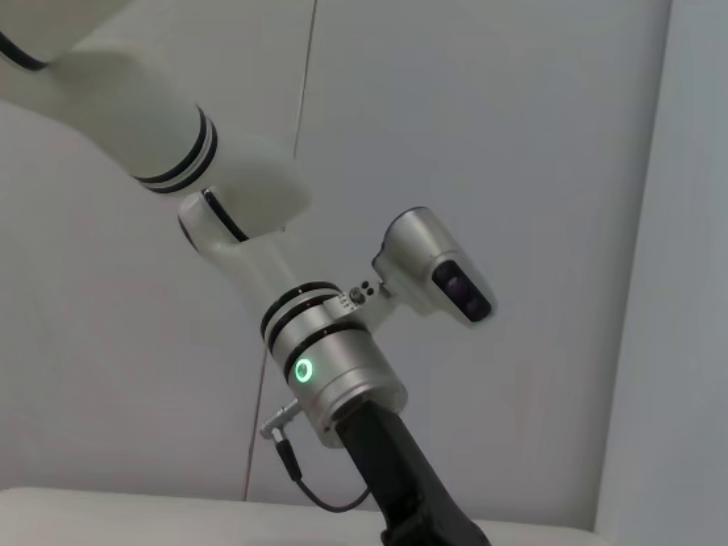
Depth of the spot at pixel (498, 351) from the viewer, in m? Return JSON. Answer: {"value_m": 0.814}
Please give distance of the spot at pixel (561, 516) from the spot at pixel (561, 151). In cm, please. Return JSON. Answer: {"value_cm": 37.9}
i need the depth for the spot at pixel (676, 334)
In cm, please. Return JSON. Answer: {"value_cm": 75.7}
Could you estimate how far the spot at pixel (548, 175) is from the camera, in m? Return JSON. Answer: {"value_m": 0.813}
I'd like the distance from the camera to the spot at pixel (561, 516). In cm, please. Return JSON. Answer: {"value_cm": 83.9}
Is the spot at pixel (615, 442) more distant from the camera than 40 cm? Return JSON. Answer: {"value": true}
